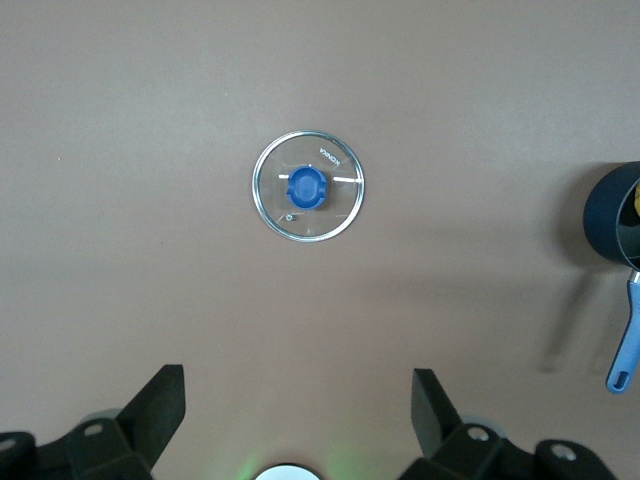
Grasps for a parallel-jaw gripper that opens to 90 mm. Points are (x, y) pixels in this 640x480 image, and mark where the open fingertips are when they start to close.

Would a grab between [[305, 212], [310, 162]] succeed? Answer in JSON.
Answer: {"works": true}

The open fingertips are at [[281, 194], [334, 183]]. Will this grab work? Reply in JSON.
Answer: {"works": true}

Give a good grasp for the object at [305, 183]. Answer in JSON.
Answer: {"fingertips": [[298, 161], [316, 214]]}

